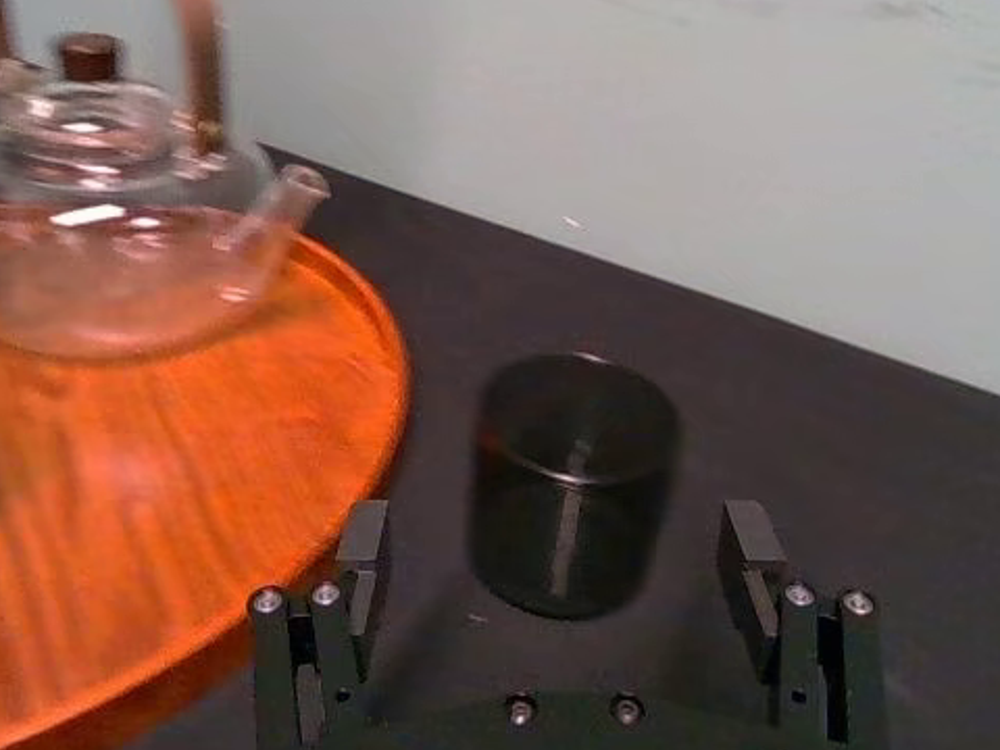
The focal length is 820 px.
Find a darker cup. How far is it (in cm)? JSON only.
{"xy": [576, 432], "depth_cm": 29.6}
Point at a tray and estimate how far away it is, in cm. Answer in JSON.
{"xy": [136, 494], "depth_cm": 27.8}
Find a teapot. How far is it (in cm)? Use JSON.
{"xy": [98, 223], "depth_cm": 31.9}
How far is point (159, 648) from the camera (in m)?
0.228
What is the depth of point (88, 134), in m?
0.324
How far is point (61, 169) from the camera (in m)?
0.321
